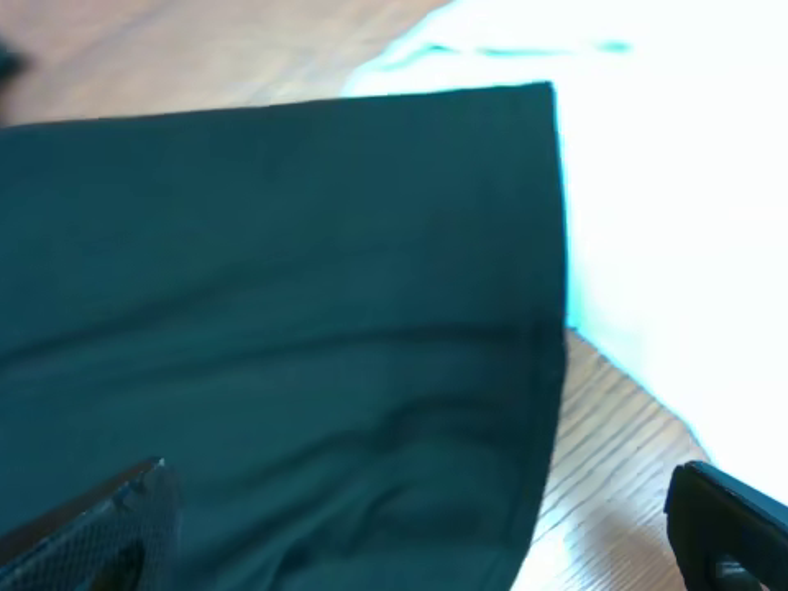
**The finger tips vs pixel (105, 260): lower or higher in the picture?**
In the picture, the finger tips appear lower than pixel (105, 260).

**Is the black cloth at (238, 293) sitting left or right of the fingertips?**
Left for the black cloth at (238, 293).

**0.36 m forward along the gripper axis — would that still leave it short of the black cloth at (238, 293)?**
nope

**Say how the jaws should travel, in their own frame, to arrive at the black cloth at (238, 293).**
Go 0.125 m to the left, 0.077 m down and 0.253 m forward.

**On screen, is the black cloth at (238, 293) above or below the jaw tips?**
In the picture, the black cloth at (238, 293) is above the jaw tips.

